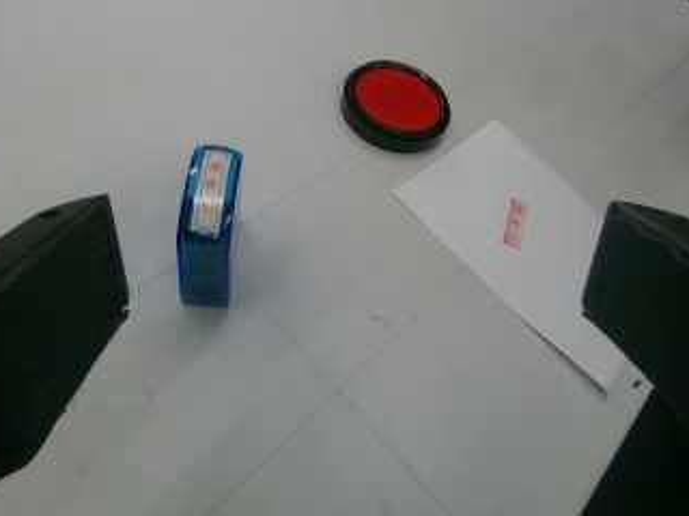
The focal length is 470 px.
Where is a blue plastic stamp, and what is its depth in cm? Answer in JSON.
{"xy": [214, 175], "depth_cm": 17.6}
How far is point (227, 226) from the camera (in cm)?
17.0
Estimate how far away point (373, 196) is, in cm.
26.0
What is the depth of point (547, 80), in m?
0.35
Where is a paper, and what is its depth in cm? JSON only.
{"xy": [489, 198], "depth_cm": 27.7}
